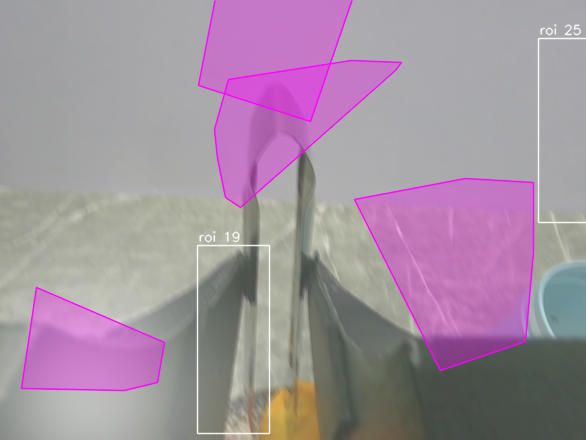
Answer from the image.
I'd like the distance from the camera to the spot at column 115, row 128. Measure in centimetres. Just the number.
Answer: 42.6
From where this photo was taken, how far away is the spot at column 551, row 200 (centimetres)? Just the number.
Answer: 51.2
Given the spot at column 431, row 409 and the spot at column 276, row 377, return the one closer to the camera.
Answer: spot at column 431, row 409
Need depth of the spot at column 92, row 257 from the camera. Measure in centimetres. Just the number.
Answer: 40.9
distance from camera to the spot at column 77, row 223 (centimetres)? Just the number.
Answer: 44.1
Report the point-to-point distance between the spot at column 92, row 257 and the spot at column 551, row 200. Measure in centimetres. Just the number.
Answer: 60.1
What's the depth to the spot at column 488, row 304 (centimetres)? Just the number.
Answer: 40.7
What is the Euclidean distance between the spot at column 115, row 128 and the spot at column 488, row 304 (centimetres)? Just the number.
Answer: 47.0
